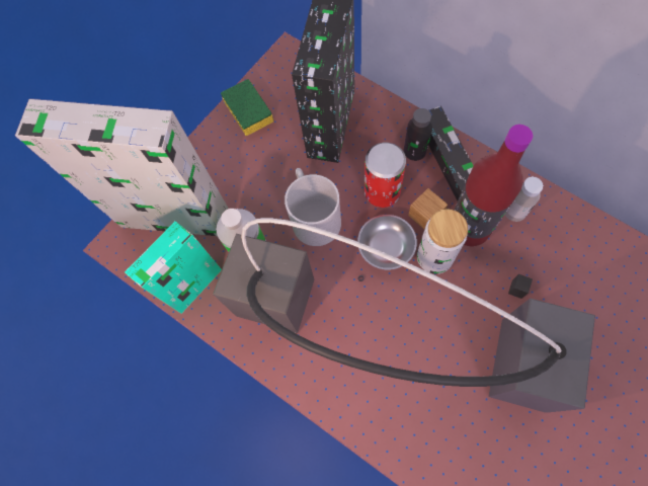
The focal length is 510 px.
From the viewpoint of this photo, the bottle seen at (493,186) is 69.4 cm away.
Along the camera's viewing axis, the surface at (373,175) is 81.8 cm out.
Seen from the camera, the surface at (360,238) lies at a depth of 88.0 cm.
As the crow flies, the jar seen at (441,241) to the surface at (604,248) is 34.6 cm.
When the surface at (232,98) and the box seen at (325,77) are compared by distance to the camera, the closer is the box seen at (325,77).
The camera is separated from the jar seen at (441,241) by 73.9 cm.
Judging by eye, the surface at (158,208) is 82.6 cm from the camera.
From where the picture was taken, the surface at (322,50) is about 75.2 cm away.
